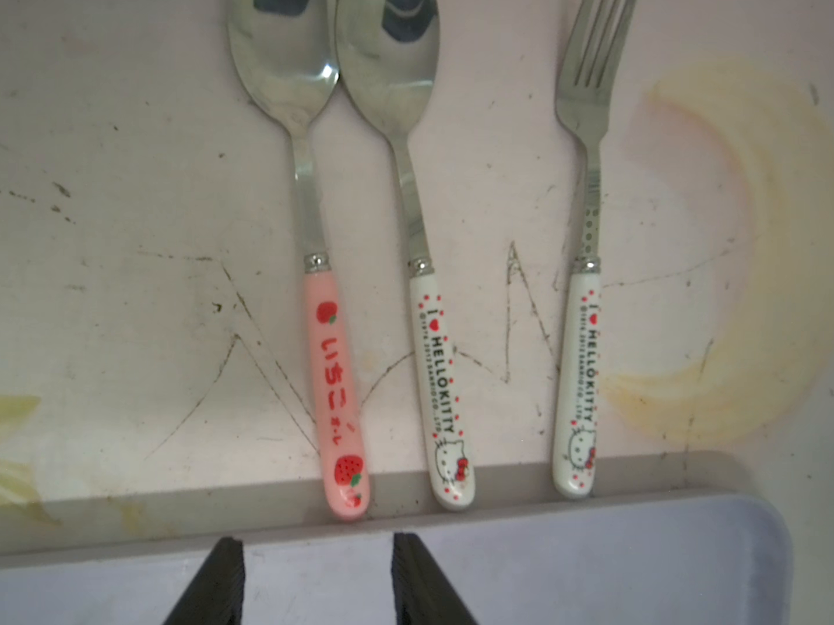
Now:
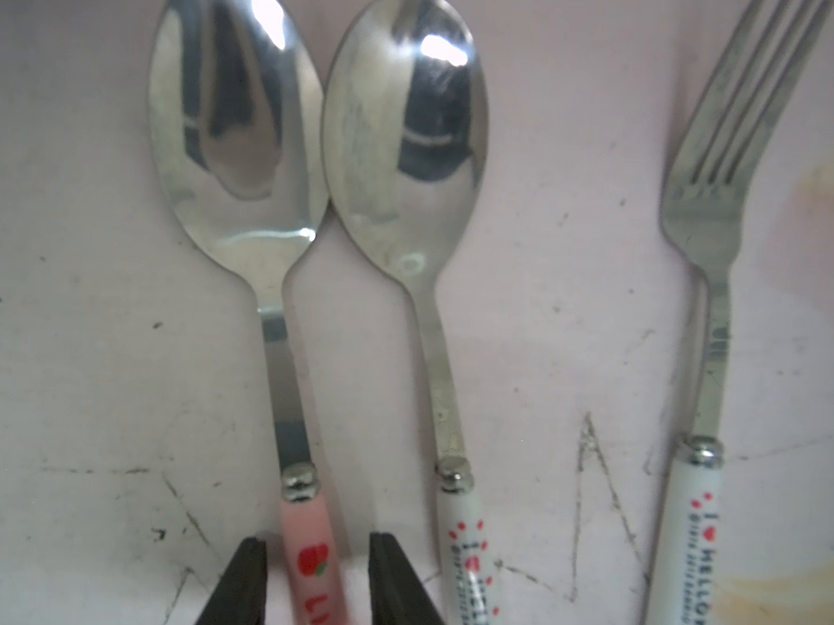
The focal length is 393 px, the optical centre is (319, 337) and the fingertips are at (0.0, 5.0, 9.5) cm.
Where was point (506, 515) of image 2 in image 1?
[458, 312]
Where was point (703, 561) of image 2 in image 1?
[590, 339]
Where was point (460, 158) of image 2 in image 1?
[425, 25]
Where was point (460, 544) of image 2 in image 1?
[426, 311]
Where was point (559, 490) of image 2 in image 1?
[494, 297]
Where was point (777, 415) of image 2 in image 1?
[640, 252]
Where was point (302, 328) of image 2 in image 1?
[318, 165]
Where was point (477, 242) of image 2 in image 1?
[435, 113]
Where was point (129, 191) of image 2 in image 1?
[207, 62]
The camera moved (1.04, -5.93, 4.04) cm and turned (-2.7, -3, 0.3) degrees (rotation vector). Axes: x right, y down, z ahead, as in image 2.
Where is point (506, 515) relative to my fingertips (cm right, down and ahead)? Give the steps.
Same point in image 1: (458, 312)
Lens distortion: small
Corrected for the turn = (458, 312) rotated by (2.7, 3, -0.3) degrees = (482, 292)
Parallax in y = 292 - 515 = -223 px
Pixels from centre = 292 - 337 = -45 px
Depth = (focal length · move down - pixels from centre · move ahead) / parallax = (393 · (-5.93) - (-45) · 4.04) / (-223) = (-2330.49 - (-181.8)) / (-223) = -2148.69 / (-223) = 9.6 cm
Right of the camera ≈ 4.6 cm
Down from the camera ≈ 4.1 cm
Offset = (right, down, depth) - fingertips = (4.6, 4.1, 9.6) - (0.0, 5.0, 9.5) = (4.6, -0.9, 0.1) cm
Between the fingers? maybe
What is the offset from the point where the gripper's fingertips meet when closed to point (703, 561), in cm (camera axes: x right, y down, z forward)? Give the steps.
Same point in image 1: (590, 339)
Lens distortion: small
Corrected for the turn = (590, 339) rotated by (2.7, 3, -0.3) degrees = (622, 319)
Parallax in y = 319 - 561 = -242 px
Pixels from centre = 319 - 337 = -18 px
Depth = (focal length · move down - pixels from centre · move ahead) / parallax = (393 · (-5.93) - (-18) · 4.04) / (-242) = (-2330.49 - (-72.72)) / (-242) = -2257.77 / (-242) = 9.3 cm
Right of the camera ≈ 9.2 cm
Down from the camera ≈ 5.0 cm
Offset = (right, down, depth) - fingertips = (9.2, 5.0, 9.3) - (0.0, 5.0, 9.5) = (9.2, 0.0, -0.2) cm
Between the fingers? no
